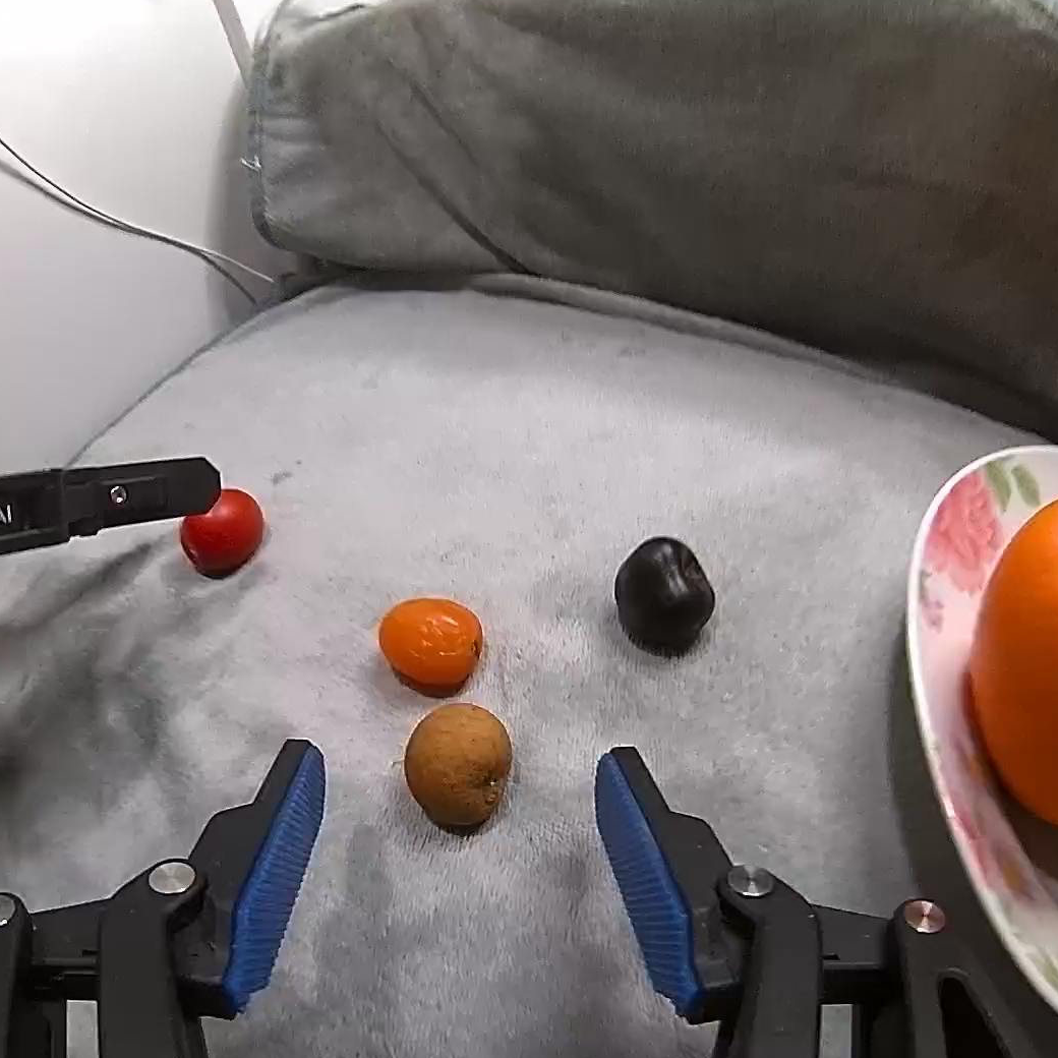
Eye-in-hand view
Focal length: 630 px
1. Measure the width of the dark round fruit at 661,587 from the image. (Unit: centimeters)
2.5 cm
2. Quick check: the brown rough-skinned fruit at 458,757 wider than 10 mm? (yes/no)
yes
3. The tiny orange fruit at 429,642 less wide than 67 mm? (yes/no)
yes
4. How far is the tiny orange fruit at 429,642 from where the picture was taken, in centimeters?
16.3 cm
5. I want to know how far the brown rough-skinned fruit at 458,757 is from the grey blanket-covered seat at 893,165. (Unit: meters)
0.250 m
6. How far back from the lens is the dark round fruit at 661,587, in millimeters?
151 mm
